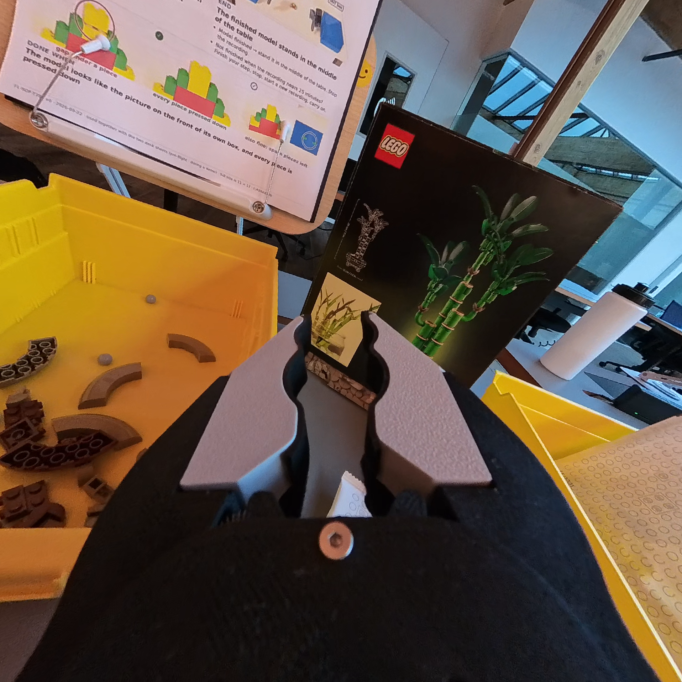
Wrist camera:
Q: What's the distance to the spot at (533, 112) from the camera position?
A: 363.0 centimetres.
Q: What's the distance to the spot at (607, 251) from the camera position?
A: 465.9 centimetres.
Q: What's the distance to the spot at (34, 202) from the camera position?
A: 24.4 centimetres.
